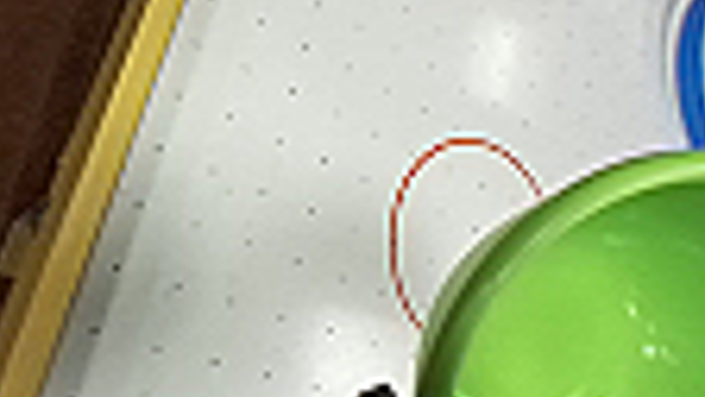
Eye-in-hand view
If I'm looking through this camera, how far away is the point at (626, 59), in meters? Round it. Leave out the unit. 0.44
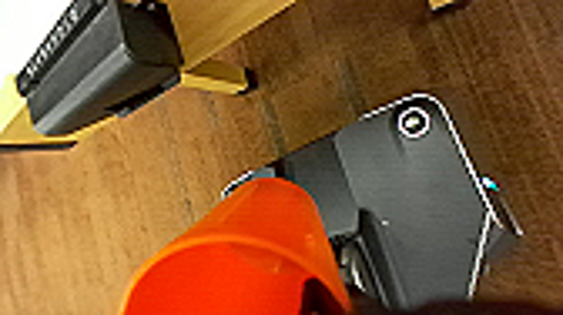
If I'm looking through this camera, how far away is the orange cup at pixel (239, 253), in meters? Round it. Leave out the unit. 0.16
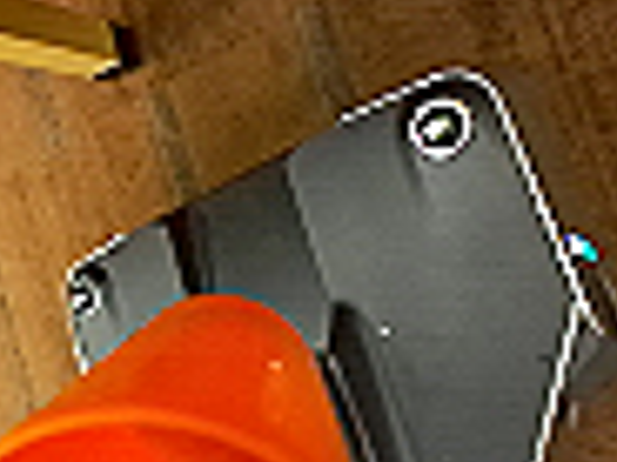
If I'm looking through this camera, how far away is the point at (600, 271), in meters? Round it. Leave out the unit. 0.60
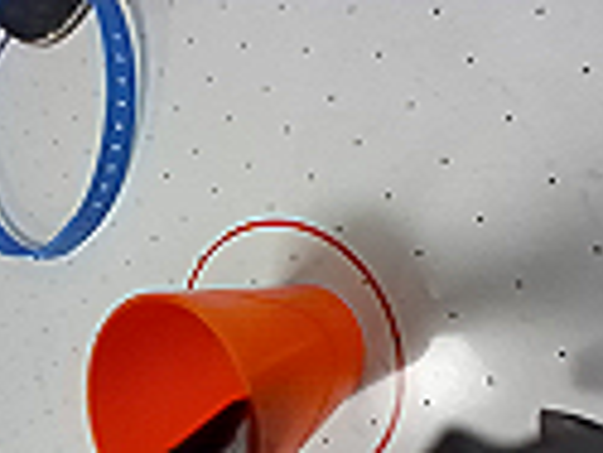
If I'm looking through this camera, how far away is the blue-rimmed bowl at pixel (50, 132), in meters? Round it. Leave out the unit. 0.31
